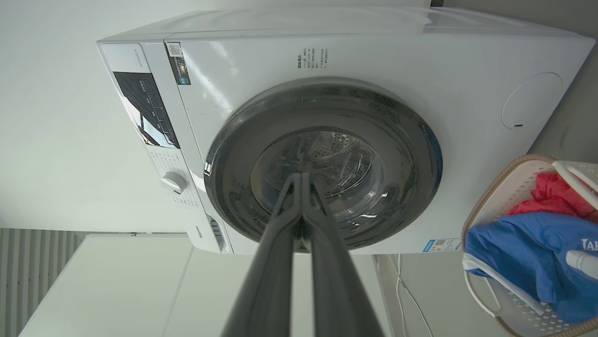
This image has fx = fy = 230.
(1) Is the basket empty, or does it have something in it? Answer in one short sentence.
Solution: The basket has red and blue fabric items in it.
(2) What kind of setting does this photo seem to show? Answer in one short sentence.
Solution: It shows an indoor laundry area with pale walls.
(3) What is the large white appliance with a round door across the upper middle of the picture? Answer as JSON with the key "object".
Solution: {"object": "front-loading washing machine"}
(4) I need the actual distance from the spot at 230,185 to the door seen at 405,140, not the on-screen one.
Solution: roughly 0.348 m
